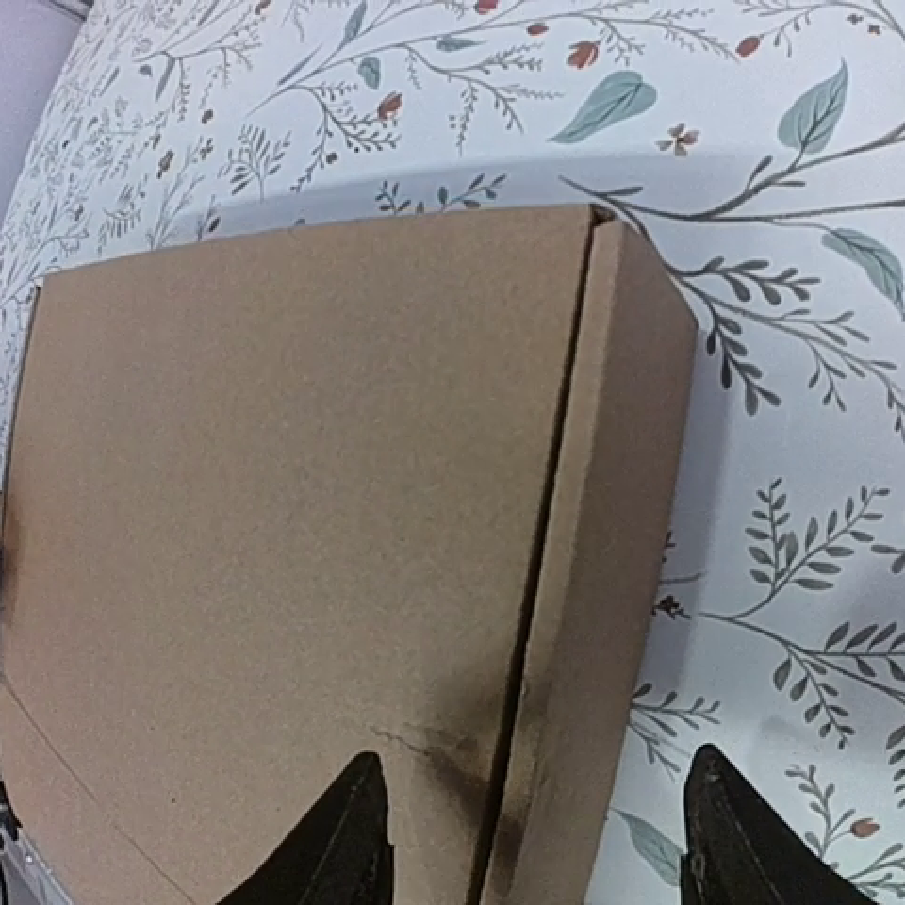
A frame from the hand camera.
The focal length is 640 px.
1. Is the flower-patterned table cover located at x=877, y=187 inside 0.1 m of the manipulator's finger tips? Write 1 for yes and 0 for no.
0
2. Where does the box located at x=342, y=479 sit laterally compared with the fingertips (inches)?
left: 1.4 in
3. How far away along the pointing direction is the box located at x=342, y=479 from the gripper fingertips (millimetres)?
44 mm
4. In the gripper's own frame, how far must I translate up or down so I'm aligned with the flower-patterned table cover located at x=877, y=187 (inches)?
up: 3.5 in
